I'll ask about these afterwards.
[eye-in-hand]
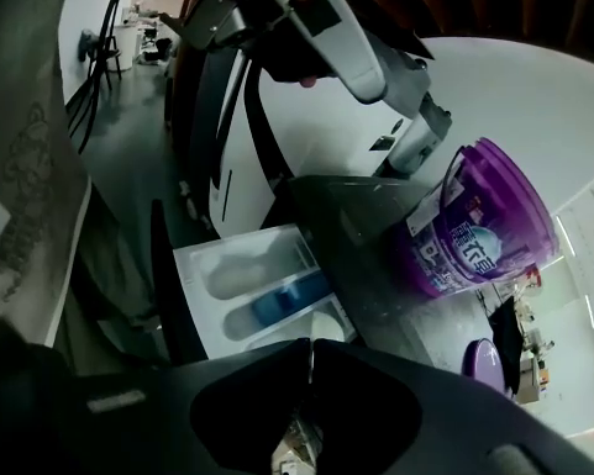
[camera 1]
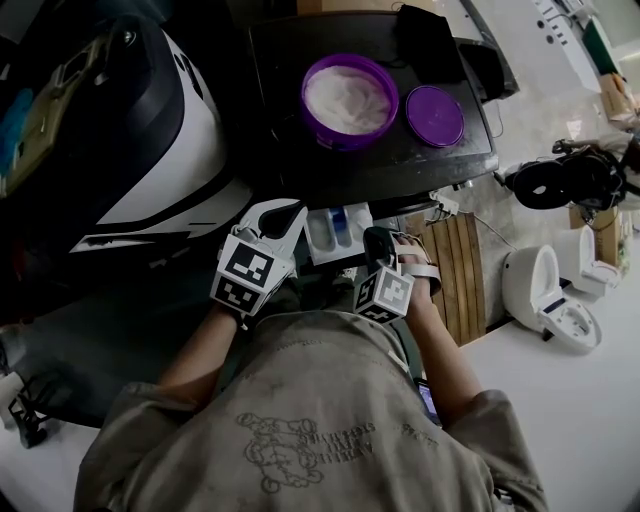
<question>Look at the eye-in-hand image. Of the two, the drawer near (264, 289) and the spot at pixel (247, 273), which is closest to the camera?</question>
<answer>the drawer near (264, 289)</answer>
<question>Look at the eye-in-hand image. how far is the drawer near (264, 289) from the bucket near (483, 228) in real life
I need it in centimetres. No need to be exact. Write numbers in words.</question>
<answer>twenty-three centimetres</answer>
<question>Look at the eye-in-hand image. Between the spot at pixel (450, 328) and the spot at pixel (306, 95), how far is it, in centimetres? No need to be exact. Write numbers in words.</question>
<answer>forty-nine centimetres</answer>
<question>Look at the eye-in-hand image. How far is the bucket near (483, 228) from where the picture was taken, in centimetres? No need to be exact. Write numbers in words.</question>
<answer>thirteen centimetres</answer>
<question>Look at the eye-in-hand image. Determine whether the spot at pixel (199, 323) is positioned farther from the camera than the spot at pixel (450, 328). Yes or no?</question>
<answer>no</answer>
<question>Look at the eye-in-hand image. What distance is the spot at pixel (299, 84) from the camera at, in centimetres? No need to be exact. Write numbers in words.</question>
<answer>thirty-three centimetres</answer>
